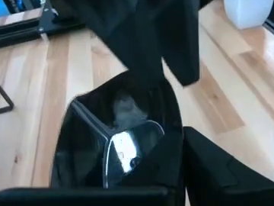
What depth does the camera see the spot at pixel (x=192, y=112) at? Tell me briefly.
From the viewpoint of this photo, the spot at pixel (x=192, y=112) is 0.316 m away.

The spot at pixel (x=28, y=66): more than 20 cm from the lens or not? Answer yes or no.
Yes.

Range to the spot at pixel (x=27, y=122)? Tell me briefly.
The spot at pixel (x=27, y=122) sits 0.367 m from the camera.

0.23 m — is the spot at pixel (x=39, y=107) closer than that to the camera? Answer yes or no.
No.

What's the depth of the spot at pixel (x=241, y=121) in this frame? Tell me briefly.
The spot at pixel (x=241, y=121) has a depth from the camera of 0.290 m.

